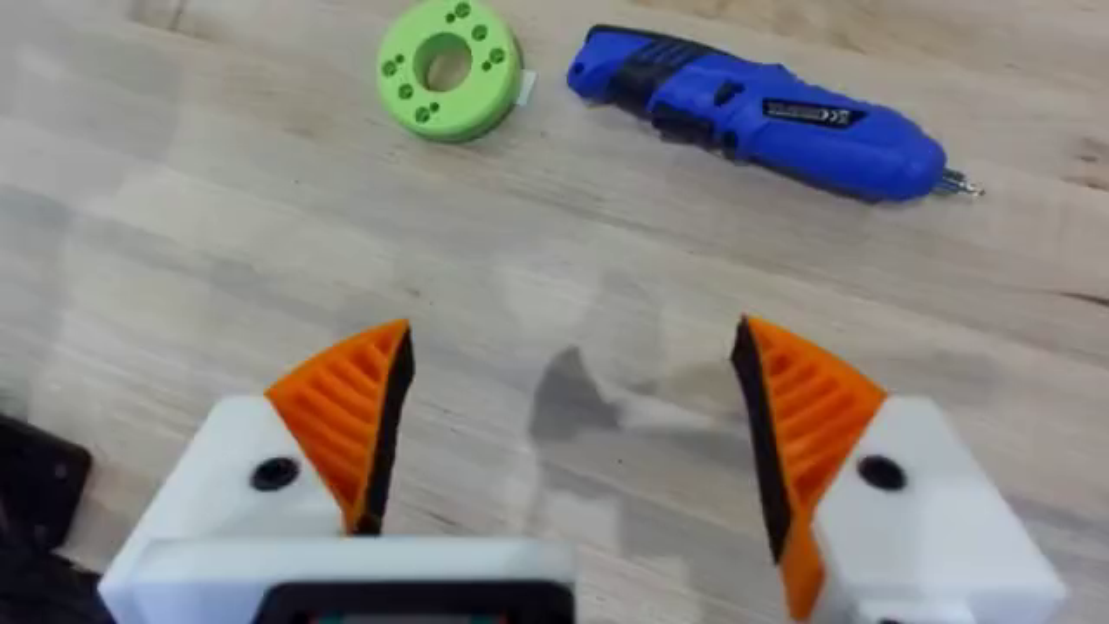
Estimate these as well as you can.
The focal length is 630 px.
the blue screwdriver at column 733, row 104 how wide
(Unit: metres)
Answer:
0.048m
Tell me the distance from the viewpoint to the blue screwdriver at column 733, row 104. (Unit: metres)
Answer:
The camera is 0.335m from the blue screwdriver at column 733, row 104.
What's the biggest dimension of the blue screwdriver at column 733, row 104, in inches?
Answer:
Probably 8.9in.
